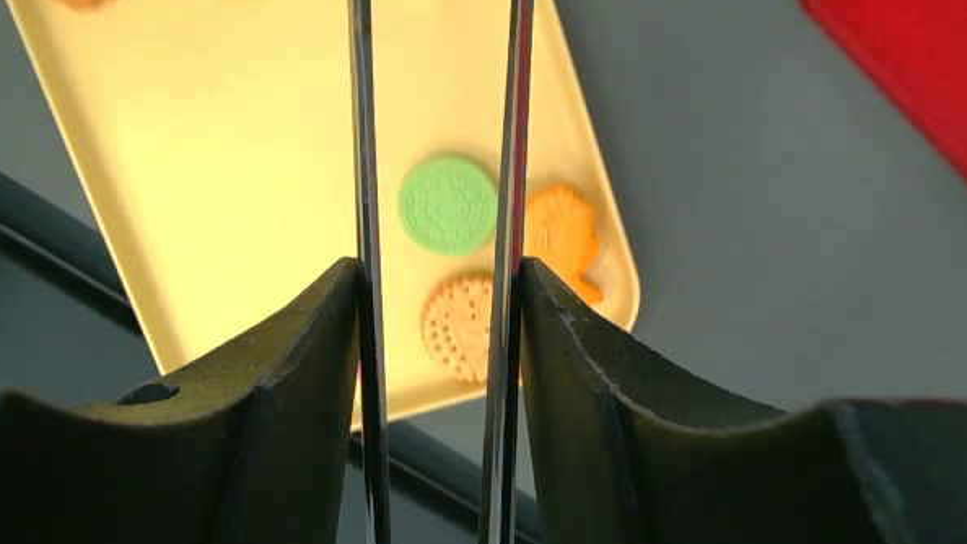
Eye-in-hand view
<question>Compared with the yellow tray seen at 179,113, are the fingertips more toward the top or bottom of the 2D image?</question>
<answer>bottom</answer>
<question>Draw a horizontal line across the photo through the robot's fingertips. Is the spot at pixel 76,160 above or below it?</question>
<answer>above</answer>
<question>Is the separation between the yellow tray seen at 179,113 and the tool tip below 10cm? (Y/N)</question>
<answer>N</answer>
